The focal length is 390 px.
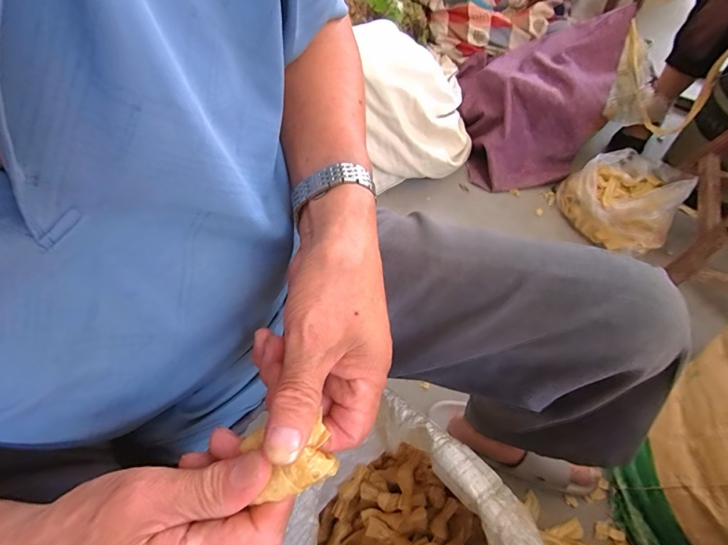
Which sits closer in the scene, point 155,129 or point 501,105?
point 155,129

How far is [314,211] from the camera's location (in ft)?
0.80

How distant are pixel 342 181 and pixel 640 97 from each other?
1.14 meters

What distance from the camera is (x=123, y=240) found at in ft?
0.62

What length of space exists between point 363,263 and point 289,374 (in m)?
0.07

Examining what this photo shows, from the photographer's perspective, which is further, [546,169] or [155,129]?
[546,169]

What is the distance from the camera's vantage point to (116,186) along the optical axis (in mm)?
172

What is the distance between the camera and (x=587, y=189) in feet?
3.04

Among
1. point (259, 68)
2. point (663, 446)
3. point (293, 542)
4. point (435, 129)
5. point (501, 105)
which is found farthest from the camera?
point (501, 105)

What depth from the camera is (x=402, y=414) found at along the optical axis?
416mm

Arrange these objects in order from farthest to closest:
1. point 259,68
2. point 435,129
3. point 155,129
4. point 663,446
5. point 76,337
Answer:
point 435,129 → point 663,446 → point 259,68 → point 76,337 → point 155,129

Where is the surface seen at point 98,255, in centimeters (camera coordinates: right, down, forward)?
(-12.6, -0.8, 18.4)

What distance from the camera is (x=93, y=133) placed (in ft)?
0.51

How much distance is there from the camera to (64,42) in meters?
0.14

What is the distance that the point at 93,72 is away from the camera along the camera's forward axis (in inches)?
5.68

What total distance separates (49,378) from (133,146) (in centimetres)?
13.1

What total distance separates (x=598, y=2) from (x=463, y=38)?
846 millimetres

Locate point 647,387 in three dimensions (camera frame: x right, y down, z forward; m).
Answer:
(0.268, 0.109, 0.368)

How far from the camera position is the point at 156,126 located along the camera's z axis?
16.3 centimetres

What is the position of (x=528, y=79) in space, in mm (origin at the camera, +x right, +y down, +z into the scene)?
(449, -526, 1058)

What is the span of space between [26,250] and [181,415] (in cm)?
16.4

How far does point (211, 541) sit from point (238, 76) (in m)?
0.23

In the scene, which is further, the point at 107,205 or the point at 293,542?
the point at 293,542
